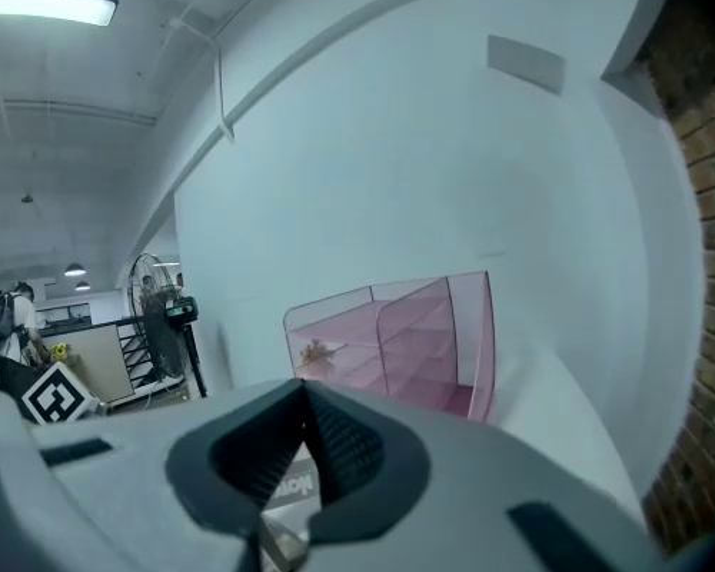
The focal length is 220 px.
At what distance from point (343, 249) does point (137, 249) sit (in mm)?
3737

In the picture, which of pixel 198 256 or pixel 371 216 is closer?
pixel 371 216

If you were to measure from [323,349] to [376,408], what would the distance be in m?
0.423

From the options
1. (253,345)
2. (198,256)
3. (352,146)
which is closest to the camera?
(352,146)

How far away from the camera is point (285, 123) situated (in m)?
0.776

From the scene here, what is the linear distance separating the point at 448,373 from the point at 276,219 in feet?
2.786

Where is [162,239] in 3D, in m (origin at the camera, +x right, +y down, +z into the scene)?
(-2.957, -0.713, 2.432)

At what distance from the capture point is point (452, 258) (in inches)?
24.04

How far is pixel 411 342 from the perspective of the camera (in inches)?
13.15

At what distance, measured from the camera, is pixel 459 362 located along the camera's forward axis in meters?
0.506

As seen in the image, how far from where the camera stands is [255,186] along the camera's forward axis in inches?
35.75

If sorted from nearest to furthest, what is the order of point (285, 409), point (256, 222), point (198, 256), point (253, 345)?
point (285, 409), point (256, 222), point (253, 345), point (198, 256)

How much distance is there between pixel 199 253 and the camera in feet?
4.103

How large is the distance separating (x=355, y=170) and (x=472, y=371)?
2.259 ft

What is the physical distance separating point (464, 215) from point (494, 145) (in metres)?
0.219

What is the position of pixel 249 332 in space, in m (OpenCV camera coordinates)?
(-0.588, 0.266, 1.083)

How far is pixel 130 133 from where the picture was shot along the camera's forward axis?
139.4 cm

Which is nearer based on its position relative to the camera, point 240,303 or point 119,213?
point 240,303

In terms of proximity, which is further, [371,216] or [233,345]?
[233,345]

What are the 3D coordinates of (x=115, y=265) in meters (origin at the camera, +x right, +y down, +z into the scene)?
(-5.308, -0.421, 2.942)

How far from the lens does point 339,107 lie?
0.668 m

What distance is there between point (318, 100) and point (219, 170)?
754mm

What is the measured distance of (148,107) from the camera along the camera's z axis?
3.820ft
